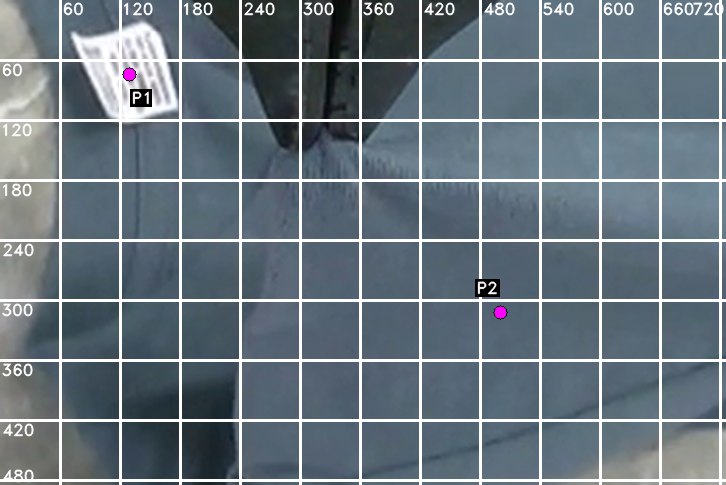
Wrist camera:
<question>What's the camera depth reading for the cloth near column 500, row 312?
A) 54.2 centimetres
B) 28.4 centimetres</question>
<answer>B)</answer>
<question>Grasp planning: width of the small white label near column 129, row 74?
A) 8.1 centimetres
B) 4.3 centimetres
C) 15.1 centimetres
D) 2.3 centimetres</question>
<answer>D)</answer>
